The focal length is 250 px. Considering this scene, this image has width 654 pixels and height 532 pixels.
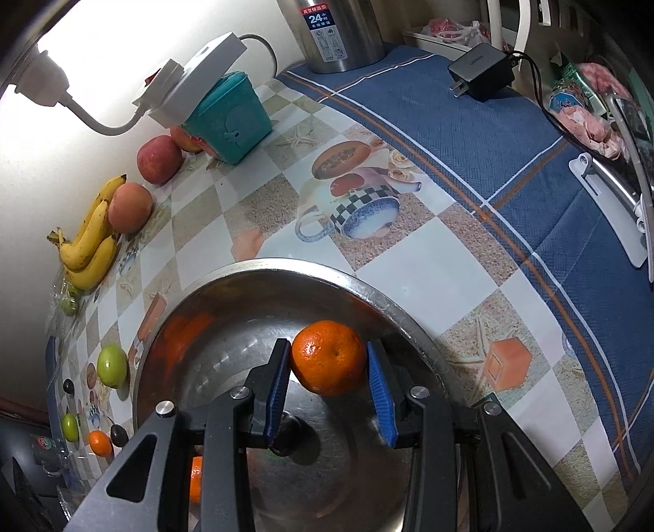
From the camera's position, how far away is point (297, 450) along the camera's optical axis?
129 mm

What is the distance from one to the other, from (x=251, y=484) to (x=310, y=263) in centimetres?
15.8

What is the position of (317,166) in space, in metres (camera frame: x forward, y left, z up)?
(0.200, 0.007, 0.099)

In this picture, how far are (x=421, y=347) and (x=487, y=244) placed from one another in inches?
3.39

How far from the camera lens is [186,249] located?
22.0cm

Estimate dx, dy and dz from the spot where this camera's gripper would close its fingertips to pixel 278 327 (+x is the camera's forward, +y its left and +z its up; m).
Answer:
(0.030, 0.032, 0.006)

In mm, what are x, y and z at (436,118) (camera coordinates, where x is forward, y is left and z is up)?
(183, -104, 154)

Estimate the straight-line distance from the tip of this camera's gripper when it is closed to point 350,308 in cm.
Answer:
2.6

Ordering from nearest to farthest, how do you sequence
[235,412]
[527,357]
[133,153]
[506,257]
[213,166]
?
[235,412] < [527,357] < [506,257] < [213,166] < [133,153]

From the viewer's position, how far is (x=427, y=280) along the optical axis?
14.1 cm

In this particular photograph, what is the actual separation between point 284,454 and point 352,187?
0.608 feet

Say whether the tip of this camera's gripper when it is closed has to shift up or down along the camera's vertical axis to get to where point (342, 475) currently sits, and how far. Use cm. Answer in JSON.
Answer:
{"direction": "down", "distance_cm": 7.9}

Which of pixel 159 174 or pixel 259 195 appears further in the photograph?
pixel 159 174

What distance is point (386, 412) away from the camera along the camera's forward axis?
7.2cm

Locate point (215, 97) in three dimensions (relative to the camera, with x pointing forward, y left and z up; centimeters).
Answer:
(17.1, 10.3, 17.3)

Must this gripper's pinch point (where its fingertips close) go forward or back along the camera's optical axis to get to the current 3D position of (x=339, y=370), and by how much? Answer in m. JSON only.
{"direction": "back", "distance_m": 0.025}

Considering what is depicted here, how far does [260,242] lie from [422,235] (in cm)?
11.9

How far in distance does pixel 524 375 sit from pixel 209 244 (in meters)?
0.26

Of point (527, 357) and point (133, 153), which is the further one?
point (133, 153)

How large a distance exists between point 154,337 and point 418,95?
1.105ft

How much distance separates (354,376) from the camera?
0.11m

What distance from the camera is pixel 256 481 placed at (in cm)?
12.8

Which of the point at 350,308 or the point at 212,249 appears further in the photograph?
the point at 212,249

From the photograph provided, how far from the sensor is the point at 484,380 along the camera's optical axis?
0.11m

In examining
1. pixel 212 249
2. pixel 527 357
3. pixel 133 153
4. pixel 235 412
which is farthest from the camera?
pixel 133 153

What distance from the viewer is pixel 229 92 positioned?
0.583ft

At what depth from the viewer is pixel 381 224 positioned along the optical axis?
6.39 inches
